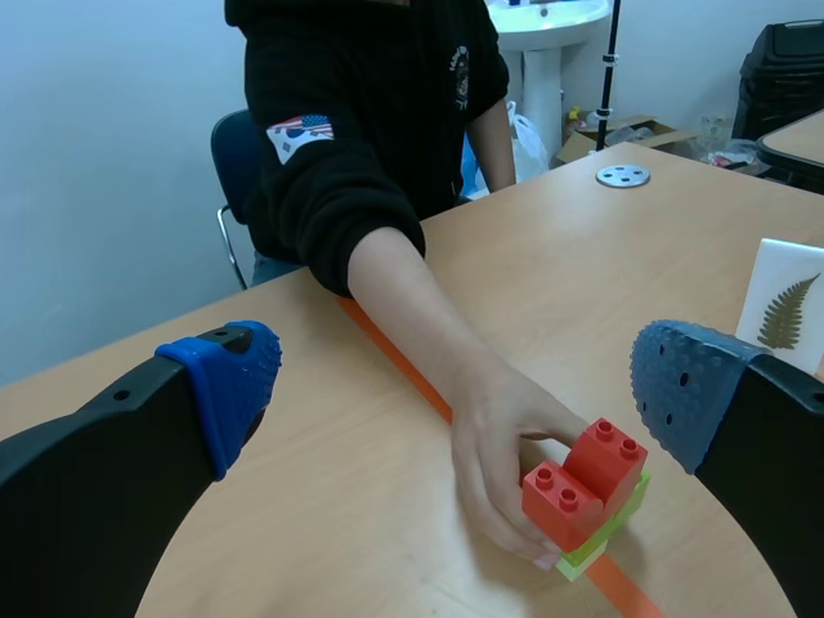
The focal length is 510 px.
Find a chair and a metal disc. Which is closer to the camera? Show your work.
Chair: at (233, 156), depth ≈ 88.0 cm
Metal disc: at (622, 174), depth ≈ 75.6 cm
Comparison: 75.6 < 88.0
Answer: metal disc
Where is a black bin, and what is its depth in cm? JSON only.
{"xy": [782, 70], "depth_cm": 193.1}
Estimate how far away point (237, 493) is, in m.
0.388
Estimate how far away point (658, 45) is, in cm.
217.3
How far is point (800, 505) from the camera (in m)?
0.078
